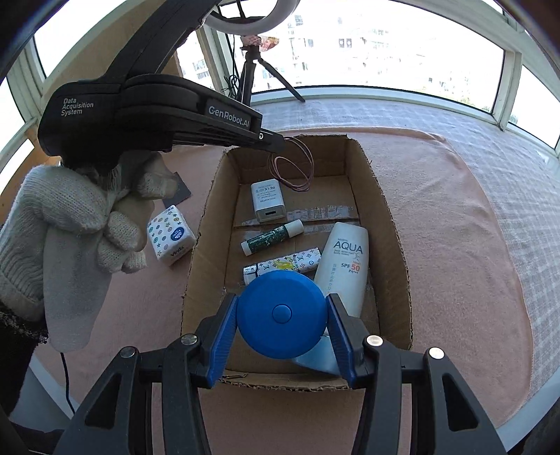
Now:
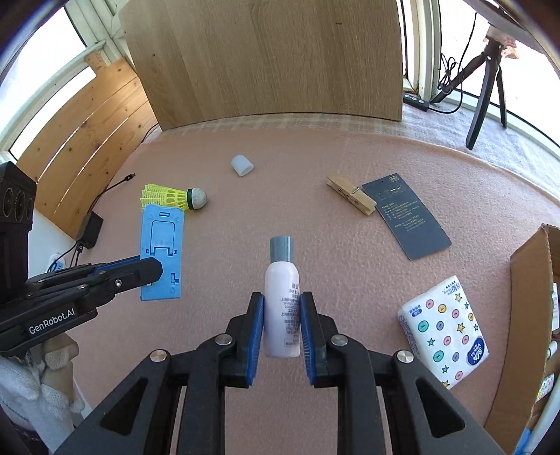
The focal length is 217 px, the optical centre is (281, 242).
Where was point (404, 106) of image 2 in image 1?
hidden
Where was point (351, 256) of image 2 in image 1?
hidden
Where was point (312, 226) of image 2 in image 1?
hidden
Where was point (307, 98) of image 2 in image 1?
hidden
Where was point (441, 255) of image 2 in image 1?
[184, 201]
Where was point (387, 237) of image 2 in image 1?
[160, 204]
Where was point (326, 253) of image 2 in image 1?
hidden
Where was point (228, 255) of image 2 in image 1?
hidden
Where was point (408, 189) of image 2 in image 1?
[178, 177]
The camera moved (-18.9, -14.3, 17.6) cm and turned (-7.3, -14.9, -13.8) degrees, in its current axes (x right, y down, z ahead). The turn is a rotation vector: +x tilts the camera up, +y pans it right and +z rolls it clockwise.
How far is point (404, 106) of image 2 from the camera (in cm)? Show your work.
Same point in image 1: hidden, so can't triangulate
Depth by eye ≈ 26.8 cm
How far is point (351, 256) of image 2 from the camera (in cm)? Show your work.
Same point in image 1: hidden, so can't triangulate
Depth by eye ≈ 18.0 cm
